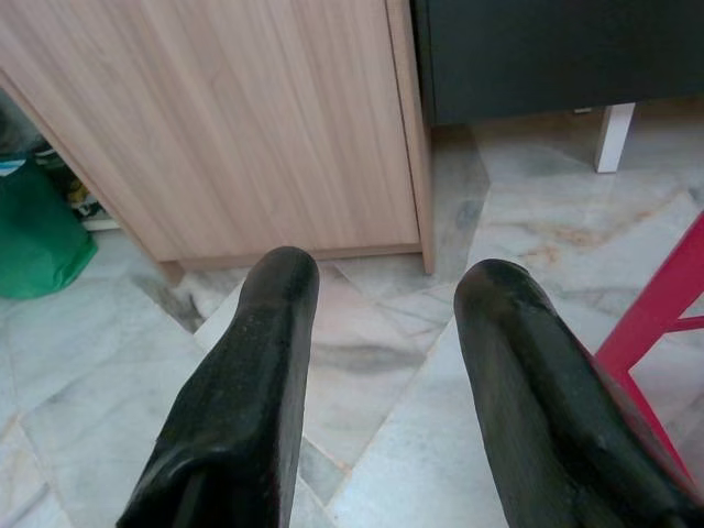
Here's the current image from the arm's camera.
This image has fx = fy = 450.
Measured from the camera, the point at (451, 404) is 70.2 centimetres away.
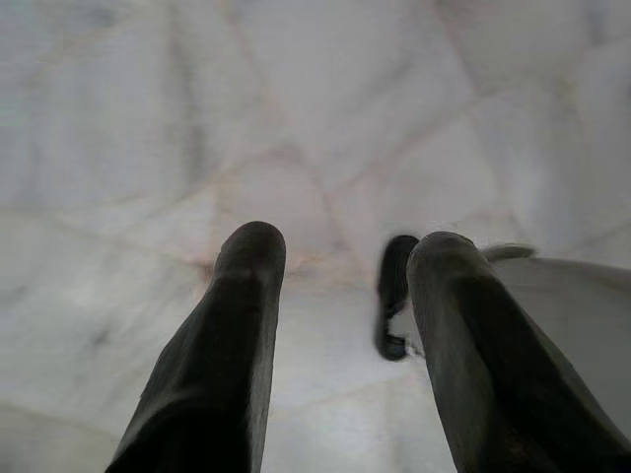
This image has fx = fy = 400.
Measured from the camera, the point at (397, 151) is 64.3 centimetres away.
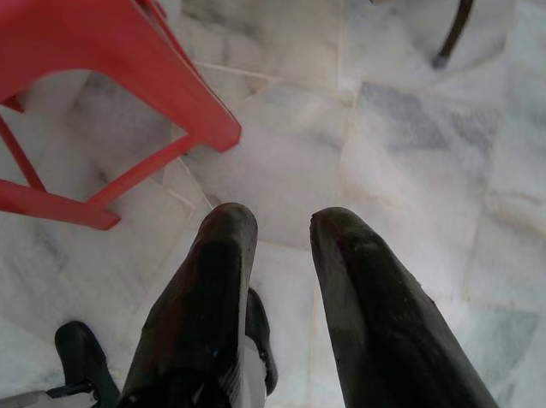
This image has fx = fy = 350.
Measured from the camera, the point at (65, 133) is 67.1 centimetres away.
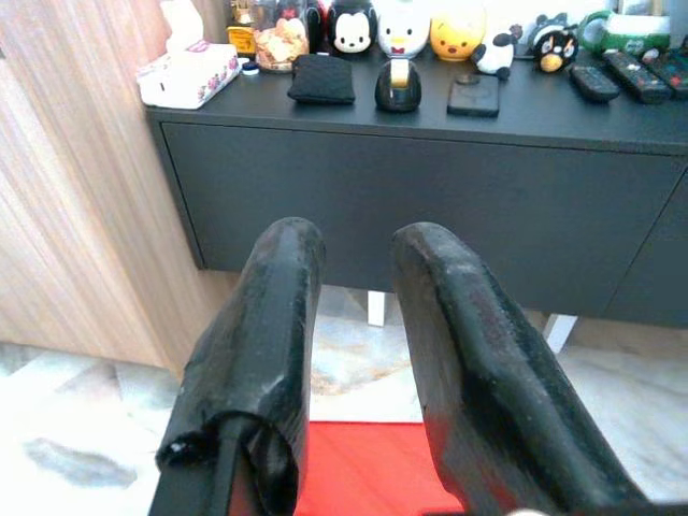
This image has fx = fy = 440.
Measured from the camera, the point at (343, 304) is 113.6 centimetres away.
